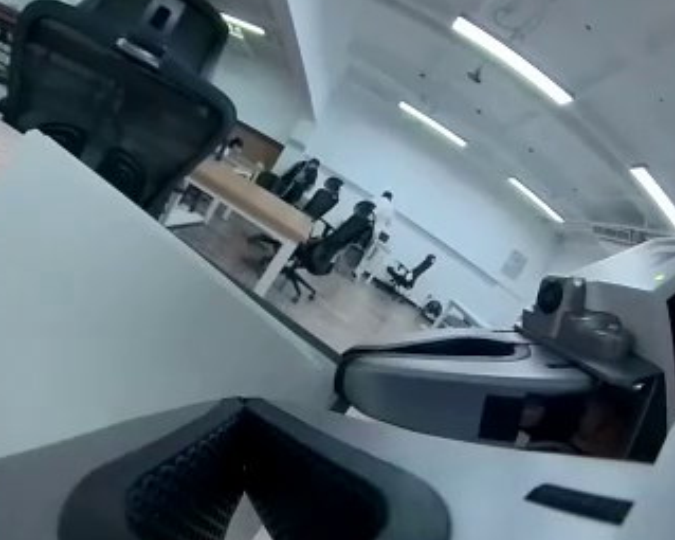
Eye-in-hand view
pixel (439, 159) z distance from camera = 19.1 feet
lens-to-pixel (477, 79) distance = 10.2 feet
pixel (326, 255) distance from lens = 9.5 feet
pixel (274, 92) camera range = 16.5 feet
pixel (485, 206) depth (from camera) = 20.2 feet
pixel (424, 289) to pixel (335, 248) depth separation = 11.3 feet
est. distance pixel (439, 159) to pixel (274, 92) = 10.5 feet
